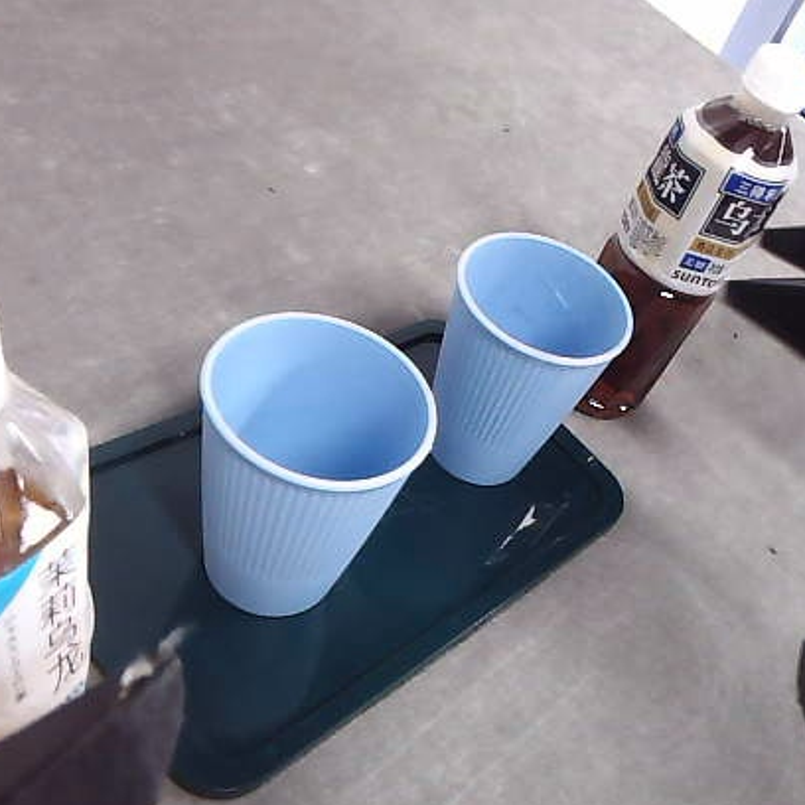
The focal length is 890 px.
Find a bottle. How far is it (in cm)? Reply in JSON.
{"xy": [721, 172], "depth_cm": 41.2}
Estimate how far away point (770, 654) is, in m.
0.466
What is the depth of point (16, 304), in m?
0.440
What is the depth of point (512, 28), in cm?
83.2
